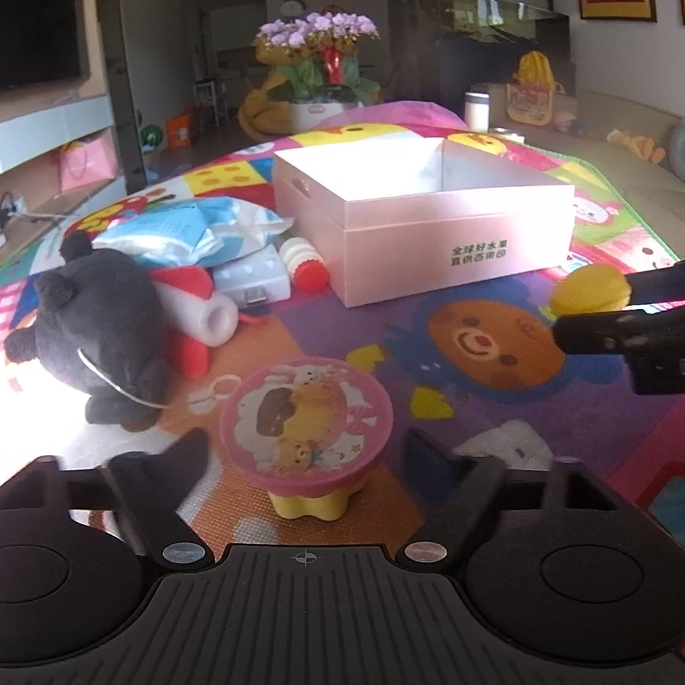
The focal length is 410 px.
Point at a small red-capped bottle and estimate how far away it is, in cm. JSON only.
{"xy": [303, 263], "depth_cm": 25.9}
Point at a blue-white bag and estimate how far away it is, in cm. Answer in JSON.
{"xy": [188, 230], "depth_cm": 22.1}
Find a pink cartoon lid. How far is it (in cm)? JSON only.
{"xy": [307, 419], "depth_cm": 12.7}
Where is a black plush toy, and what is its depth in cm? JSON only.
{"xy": [106, 329], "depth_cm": 16.5}
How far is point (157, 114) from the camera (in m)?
3.527
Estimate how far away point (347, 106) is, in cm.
116.0
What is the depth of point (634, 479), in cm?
12.8
